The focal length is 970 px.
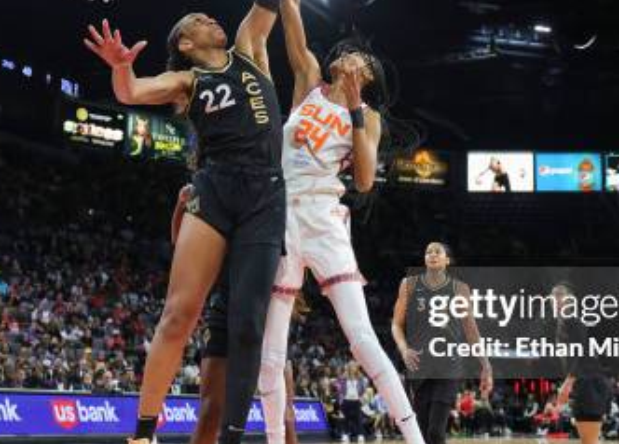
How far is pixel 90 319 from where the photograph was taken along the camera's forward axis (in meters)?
22.1

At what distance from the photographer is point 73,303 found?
22492 millimetres

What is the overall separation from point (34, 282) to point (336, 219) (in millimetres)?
19418

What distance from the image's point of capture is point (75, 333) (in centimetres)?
2053

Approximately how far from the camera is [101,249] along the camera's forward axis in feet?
89.8

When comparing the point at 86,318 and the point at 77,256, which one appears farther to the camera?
the point at 77,256

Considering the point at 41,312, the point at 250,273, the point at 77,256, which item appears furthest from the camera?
the point at 77,256

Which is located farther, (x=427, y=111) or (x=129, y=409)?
(x=427, y=111)

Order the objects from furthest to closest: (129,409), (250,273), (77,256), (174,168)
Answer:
(174,168), (77,256), (129,409), (250,273)

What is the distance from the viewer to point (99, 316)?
23.1m

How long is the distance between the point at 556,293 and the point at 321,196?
4018mm

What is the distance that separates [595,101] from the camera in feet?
117

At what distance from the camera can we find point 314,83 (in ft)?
16.8

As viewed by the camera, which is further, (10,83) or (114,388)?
(10,83)

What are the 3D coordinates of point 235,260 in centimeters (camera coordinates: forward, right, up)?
(417, -32, -16)

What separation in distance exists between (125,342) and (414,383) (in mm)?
15655

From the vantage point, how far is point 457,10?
20908 millimetres

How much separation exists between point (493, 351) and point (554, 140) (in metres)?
12.7

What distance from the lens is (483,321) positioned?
1078 inches

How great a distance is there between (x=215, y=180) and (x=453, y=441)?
20.3 meters

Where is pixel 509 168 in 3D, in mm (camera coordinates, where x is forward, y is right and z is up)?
(36182, 7463, 1985)

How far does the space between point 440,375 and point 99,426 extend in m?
10.5

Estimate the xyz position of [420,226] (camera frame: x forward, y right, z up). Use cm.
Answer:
(3674, 419, -17)
